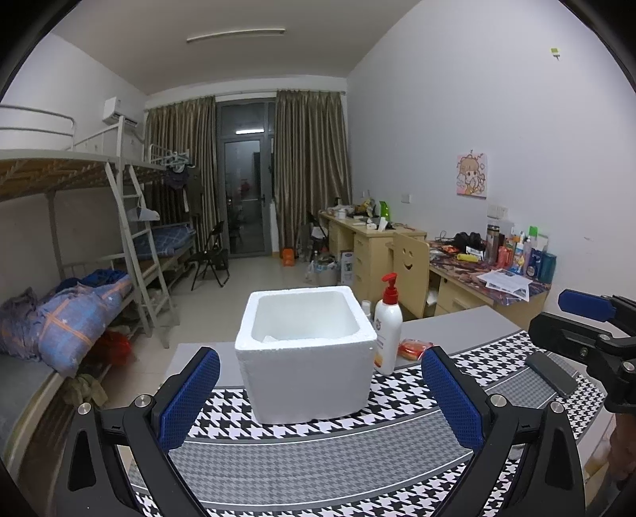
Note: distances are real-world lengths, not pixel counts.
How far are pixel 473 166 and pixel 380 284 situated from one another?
1201 millimetres

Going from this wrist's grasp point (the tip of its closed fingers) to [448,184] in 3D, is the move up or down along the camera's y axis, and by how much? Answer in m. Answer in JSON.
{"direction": "up", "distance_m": 0.743}

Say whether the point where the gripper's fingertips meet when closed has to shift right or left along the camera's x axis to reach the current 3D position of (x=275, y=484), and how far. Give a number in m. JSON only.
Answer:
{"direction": "left", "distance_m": 0.057}

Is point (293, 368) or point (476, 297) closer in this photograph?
point (293, 368)

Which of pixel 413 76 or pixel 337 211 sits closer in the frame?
pixel 413 76

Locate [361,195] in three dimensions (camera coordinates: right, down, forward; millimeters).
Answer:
(597, -1172, 3337)

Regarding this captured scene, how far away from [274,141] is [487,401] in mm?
3934

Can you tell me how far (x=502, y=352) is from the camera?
45.2 cm

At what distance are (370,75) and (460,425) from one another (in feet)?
11.815

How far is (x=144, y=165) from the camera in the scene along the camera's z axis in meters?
1.678

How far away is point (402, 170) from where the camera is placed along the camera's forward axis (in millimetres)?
2215

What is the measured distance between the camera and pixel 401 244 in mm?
1328

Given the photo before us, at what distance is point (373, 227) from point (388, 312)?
1775mm

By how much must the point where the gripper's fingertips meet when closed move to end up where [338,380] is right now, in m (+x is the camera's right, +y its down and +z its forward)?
(0.026, 0.104, 0.177)

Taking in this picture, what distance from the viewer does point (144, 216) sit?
153.8 centimetres

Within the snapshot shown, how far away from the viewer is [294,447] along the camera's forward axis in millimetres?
294

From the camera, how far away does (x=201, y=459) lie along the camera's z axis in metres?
0.251

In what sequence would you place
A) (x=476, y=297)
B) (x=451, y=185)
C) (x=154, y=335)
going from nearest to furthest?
(x=476, y=297)
(x=451, y=185)
(x=154, y=335)

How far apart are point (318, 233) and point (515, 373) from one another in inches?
117.68

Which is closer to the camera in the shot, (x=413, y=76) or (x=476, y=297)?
(x=476, y=297)

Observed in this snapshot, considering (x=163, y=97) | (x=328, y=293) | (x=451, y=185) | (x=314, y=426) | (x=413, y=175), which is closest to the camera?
(x=314, y=426)

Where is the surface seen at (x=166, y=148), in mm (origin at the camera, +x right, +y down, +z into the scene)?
(-2423, -2029, 2913)

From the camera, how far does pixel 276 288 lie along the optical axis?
273.6 centimetres

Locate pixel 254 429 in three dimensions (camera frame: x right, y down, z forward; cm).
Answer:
(-10.3, 23.9, 32.2)

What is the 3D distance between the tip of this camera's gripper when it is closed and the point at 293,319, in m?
0.315

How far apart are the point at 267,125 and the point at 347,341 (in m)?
4.025

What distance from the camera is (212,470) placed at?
0.238 m
